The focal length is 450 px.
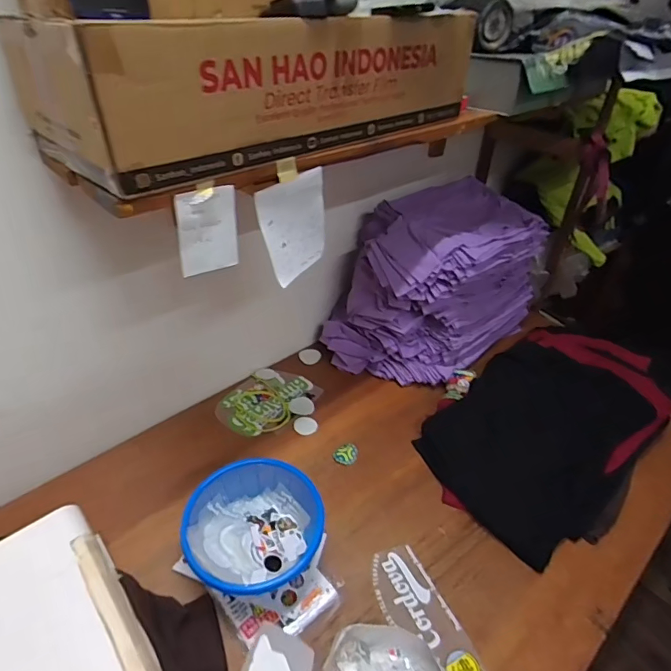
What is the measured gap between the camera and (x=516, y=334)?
4.837ft

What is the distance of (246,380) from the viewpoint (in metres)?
1.19

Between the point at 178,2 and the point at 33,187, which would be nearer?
the point at 178,2

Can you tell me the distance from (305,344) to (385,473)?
0.46 m

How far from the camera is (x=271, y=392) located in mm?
1165

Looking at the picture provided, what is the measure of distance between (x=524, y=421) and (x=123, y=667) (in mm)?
1065

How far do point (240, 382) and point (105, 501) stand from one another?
0.41m

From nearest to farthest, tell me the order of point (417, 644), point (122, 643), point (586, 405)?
point (122, 643) → point (417, 644) → point (586, 405)

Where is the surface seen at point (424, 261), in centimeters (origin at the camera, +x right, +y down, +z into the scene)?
(19.8, -16.5, 100.8)

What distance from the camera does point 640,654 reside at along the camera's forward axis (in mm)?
1464

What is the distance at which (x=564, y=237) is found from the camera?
1373 millimetres

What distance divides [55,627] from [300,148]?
70.9 cm

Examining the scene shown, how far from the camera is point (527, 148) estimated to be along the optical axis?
4.563 ft

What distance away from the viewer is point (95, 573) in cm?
63.8

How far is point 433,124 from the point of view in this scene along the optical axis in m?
0.80

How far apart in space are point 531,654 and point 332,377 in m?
0.72

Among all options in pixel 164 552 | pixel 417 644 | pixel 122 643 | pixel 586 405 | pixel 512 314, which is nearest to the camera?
pixel 122 643

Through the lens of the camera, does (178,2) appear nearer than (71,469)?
Yes

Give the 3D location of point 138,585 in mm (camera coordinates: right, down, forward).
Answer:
(-331, 419, 749)

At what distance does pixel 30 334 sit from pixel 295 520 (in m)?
0.63

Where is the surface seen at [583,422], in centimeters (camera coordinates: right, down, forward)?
(61.0, 21.4, 112.5)

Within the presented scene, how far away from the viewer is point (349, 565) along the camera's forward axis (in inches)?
32.46

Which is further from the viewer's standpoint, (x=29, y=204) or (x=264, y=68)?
(x=29, y=204)
